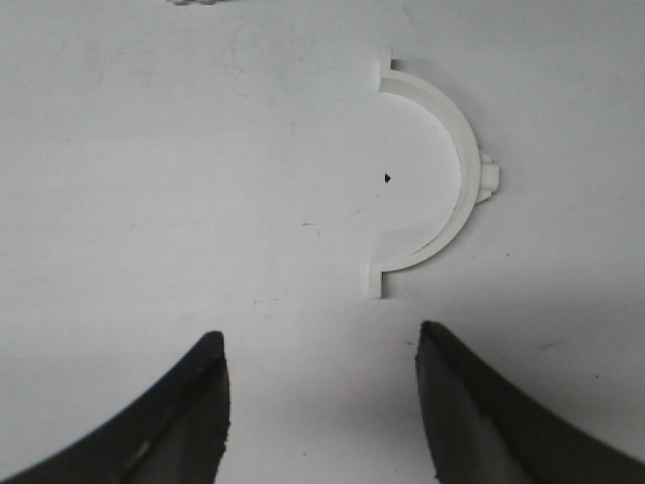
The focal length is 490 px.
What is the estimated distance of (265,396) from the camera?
29.9cm

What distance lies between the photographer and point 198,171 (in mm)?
320

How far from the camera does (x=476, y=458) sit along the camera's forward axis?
3.16 inches

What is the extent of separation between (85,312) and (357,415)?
0.582 feet

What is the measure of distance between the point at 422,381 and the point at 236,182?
0.754ft

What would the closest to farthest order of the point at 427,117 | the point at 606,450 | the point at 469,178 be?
1. the point at 606,450
2. the point at 469,178
3. the point at 427,117

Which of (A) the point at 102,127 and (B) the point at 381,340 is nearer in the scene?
(B) the point at 381,340

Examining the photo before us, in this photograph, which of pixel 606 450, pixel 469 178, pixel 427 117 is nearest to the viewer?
pixel 606 450

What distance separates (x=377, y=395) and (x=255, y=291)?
0.10m

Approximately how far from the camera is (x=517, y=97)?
32.3cm

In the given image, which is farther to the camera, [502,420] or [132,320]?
[132,320]

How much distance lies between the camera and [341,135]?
0.32 meters

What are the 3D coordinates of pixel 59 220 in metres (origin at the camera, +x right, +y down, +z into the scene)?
(-0.164, -0.006, 0.317)

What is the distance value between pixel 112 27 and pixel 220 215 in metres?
0.15

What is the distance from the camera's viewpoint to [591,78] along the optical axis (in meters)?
0.32

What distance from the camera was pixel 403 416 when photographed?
0.969 feet

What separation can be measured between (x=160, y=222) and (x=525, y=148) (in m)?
0.24

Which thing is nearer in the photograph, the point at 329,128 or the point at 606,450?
the point at 606,450

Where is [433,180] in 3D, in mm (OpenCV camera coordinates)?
(73, -31, 316)

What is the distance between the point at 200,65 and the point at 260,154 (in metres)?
0.07

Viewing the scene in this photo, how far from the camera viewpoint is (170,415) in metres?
0.08

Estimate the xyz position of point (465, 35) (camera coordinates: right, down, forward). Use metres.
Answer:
(0.096, -0.128, 0.330)

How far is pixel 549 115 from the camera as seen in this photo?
0.32 metres
